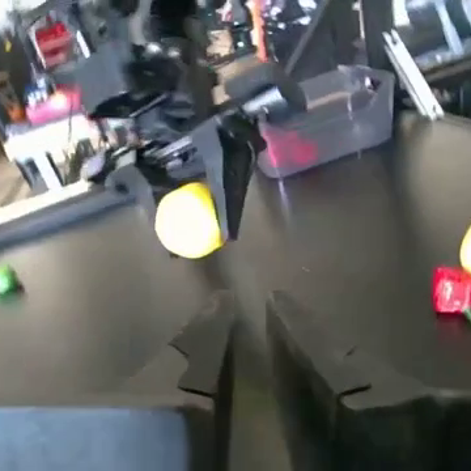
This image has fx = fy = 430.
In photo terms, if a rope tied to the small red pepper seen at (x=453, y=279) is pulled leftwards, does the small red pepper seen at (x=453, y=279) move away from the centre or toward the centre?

toward the centre

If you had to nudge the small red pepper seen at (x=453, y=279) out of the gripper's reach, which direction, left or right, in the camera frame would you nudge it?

right

